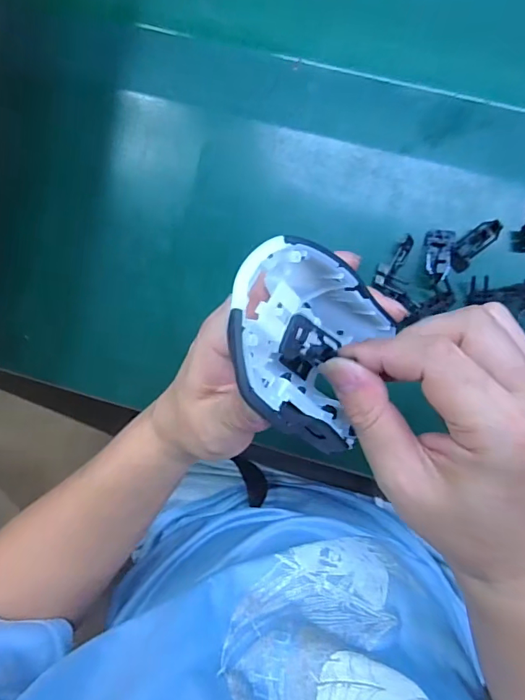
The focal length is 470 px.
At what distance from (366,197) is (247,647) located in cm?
32.8

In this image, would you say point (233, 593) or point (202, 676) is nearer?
point (202, 676)

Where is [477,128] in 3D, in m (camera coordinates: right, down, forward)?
(0.164, -0.169, 0.369)

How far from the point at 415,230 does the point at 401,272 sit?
3.5cm

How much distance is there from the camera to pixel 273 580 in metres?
0.332

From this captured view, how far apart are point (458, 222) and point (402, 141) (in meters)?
0.075

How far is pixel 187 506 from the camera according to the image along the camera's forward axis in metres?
0.479

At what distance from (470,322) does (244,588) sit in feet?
0.772

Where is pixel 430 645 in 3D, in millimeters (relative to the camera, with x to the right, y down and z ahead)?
(118, 207, 331)

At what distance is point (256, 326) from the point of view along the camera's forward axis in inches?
7.72

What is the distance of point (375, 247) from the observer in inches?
14.87

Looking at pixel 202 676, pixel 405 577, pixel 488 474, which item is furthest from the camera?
pixel 405 577

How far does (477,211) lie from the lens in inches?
14.51

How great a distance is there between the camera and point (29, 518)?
314mm

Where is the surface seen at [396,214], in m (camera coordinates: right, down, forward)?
(0.104, -0.105, 0.375)

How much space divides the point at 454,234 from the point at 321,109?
0.142 m

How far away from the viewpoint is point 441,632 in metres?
0.338

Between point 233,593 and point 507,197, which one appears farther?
point 507,197

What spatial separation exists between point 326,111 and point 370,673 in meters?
0.384

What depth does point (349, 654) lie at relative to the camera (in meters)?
0.278

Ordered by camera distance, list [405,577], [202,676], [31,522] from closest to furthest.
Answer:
[202,676] < [31,522] < [405,577]

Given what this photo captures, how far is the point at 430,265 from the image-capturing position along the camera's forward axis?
359 mm

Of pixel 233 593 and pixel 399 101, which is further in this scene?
pixel 399 101
